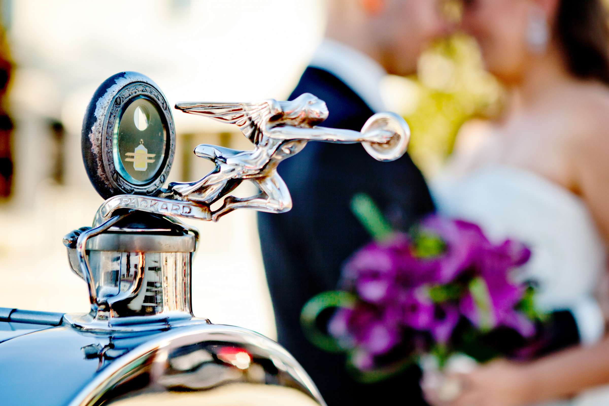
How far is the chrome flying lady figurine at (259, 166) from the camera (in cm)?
129.0
